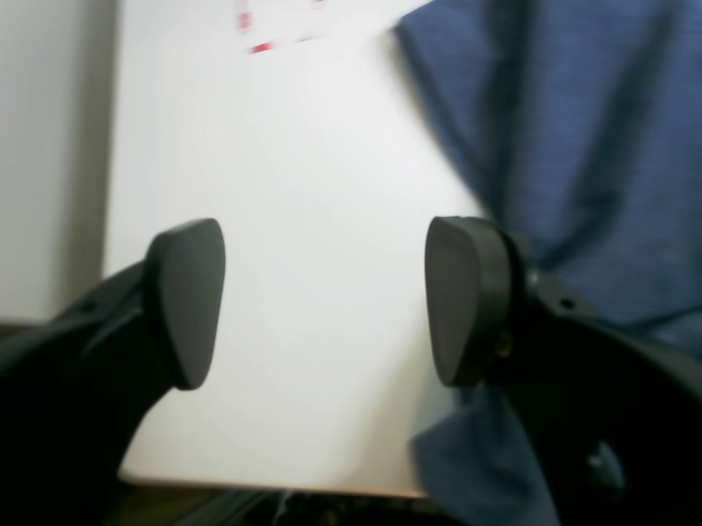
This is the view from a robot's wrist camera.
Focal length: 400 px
The actual distance between the point at 567,139 and the point at 363,337 is close to 19.8 cm.
Of the point at 186,440 and the point at 212,93, the shallower in depth is the point at 186,440.
The straight-line distance between the point at 178,180 and the point at 212,93 is 8.9 cm.
The point at 490,48 lies at roughly 30.9 cm from the camera.
